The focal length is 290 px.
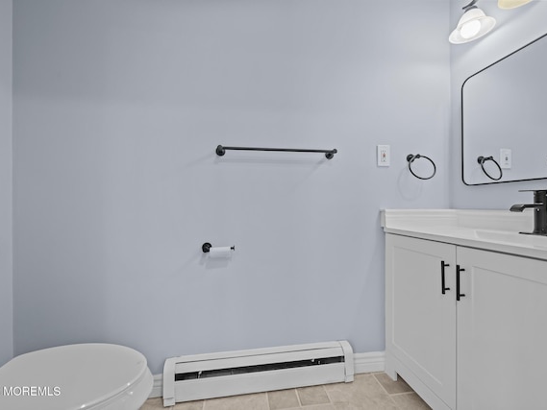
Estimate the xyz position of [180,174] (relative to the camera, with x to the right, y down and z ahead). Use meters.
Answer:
(-0.46, -0.15, 1.45)

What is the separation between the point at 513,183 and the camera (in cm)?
137

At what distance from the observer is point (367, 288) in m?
1.64

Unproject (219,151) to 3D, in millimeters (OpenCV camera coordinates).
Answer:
(-268, -267, 1454)

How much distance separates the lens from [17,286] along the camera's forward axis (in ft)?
4.39

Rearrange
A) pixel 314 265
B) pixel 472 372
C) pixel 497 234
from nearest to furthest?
pixel 472 372 < pixel 497 234 < pixel 314 265

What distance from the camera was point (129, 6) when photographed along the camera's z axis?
1407 millimetres

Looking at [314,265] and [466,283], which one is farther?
[314,265]

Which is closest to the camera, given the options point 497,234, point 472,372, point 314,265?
point 472,372

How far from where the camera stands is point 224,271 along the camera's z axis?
1496mm

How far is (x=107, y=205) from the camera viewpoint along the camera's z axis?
4.57 feet

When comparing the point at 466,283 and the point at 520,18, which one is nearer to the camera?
the point at 466,283

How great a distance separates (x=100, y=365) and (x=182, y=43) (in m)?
1.43

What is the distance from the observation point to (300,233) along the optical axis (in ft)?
5.13

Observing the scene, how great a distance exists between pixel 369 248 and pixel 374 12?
1.32m

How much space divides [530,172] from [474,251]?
600 mm

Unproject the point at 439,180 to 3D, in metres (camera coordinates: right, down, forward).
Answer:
(0.98, -0.15, 1.72)

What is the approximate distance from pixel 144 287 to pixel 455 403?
1.40 m

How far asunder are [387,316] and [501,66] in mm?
1380

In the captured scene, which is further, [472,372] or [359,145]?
[359,145]

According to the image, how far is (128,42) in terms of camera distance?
1407mm

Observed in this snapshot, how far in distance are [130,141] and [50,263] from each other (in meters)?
0.68

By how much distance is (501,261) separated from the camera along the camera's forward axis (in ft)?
3.02
